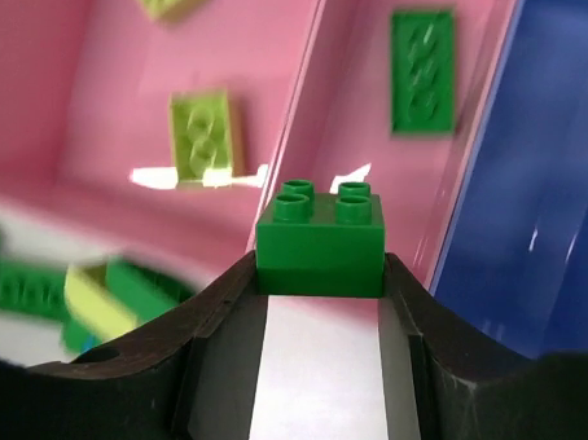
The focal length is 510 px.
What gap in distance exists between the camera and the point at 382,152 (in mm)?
265

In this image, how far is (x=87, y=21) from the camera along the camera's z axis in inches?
11.62

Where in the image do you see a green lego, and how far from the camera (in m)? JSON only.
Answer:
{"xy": [319, 238], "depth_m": 0.126}

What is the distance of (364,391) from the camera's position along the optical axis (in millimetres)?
283

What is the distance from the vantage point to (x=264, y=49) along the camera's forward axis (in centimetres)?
27.4

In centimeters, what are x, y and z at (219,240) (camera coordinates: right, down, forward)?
(-3.7, 1.0, 26.0)

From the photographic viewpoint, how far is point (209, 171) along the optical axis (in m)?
0.267

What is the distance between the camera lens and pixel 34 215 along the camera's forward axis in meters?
0.230

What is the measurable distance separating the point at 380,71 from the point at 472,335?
20.1 cm

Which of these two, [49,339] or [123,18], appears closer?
[123,18]

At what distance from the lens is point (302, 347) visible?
0.288 metres

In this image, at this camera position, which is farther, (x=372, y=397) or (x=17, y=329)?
(x=17, y=329)

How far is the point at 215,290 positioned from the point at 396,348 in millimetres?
42

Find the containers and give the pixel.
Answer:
(492, 119)

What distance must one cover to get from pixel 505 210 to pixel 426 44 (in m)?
0.094

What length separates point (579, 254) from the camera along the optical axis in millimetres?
239

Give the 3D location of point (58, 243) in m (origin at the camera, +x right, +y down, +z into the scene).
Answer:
(-0.139, 0.014, 0.316)

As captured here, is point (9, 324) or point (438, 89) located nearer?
point (438, 89)

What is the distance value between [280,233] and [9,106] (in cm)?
20.1
